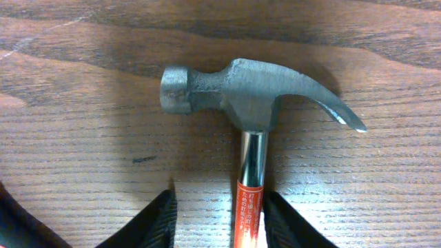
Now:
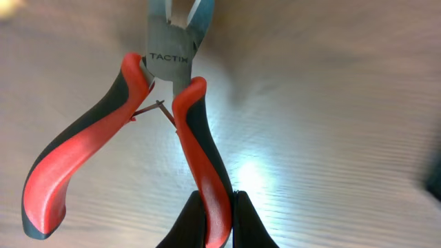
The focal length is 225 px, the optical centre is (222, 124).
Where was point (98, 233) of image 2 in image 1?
out of view
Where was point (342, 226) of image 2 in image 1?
out of view
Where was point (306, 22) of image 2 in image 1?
[176, 38]
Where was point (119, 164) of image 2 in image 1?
out of view
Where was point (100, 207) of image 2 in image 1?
out of view
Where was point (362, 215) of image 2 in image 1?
out of view
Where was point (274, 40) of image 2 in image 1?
[133, 78]
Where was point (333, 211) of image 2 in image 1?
out of view
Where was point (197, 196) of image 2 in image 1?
on the gripper
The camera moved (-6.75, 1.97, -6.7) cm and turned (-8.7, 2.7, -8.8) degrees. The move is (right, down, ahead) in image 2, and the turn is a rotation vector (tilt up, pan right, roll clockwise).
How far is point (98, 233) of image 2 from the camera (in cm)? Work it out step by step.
Match in image 1: out of view, so can't triangulate
Estimated depth ~ 22.2 cm
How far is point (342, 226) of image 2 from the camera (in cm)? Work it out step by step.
Match in image 1: out of view, so can't triangulate
Estimated depth ~ 21.0 cm
